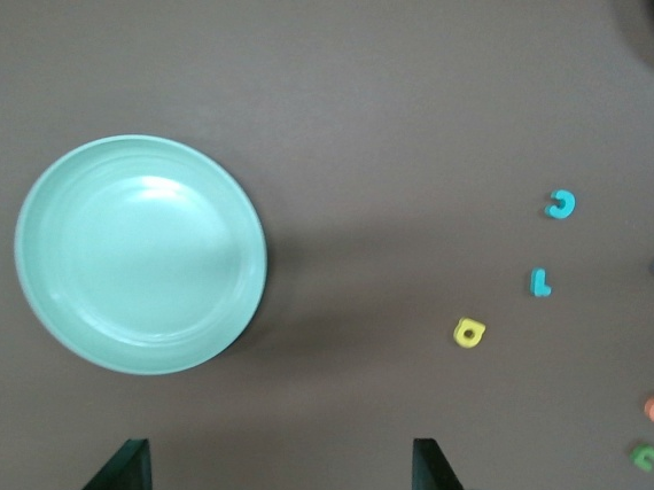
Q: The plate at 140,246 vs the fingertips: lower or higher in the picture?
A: Higher.
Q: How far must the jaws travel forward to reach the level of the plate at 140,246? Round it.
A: 22 centimeters.
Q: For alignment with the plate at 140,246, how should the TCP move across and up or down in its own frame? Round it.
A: Left 14 centimeters, up 7 centimeters.
